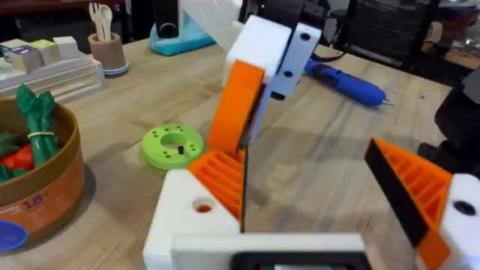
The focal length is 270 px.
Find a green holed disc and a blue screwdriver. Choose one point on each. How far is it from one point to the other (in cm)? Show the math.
Green holed disc: pixel (172, 142), depth ≈ 41.9 cm
Blue screwdriver: pixel (361, 90), depth ≈ 59.4 cm
Offset across the image ≈ 38.4 cm
Depth offset = 59.4 − 41.9 = 17.5 cm
Straight-line distance = √(offset across the image² + depth offset²) = √(38.4² + 17.5²) = 42.2 cm
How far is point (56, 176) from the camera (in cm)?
25.0
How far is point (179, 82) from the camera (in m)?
0.577
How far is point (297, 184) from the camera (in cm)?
39.3
